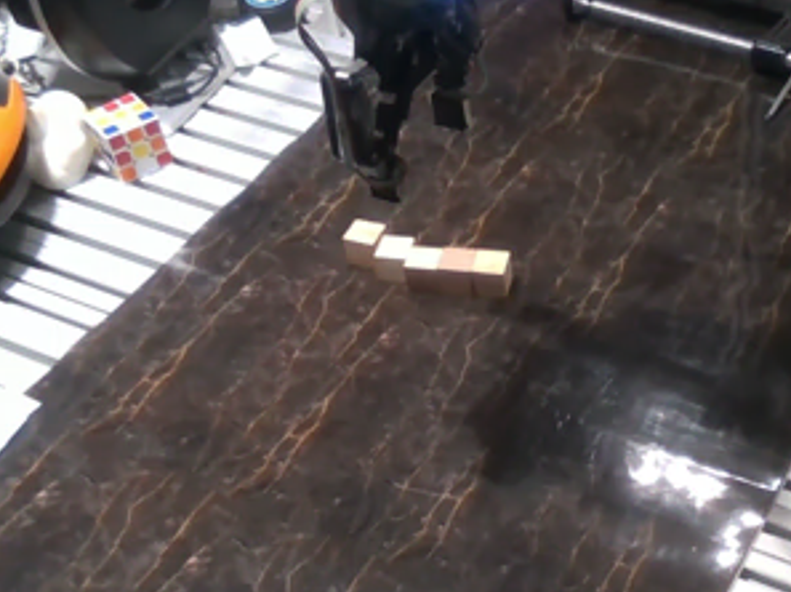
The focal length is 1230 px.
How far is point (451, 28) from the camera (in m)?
0.83
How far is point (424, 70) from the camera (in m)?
0.78
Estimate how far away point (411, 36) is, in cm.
75.7
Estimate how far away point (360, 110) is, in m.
0.73
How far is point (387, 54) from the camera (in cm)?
74.0
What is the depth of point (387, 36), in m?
0.73
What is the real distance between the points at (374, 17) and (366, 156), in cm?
8.2
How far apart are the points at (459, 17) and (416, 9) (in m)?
0.10
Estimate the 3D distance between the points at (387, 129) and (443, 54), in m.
0.07
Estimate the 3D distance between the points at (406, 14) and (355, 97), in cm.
5.6
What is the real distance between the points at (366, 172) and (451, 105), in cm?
9.8
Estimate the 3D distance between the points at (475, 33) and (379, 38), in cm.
11.1
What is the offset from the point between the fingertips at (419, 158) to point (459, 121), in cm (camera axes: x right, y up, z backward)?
2.5, 3.0, -1.9
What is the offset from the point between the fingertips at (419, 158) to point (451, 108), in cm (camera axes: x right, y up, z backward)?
2.0, 3.8, -1.4
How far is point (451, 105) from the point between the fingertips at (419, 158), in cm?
4.6
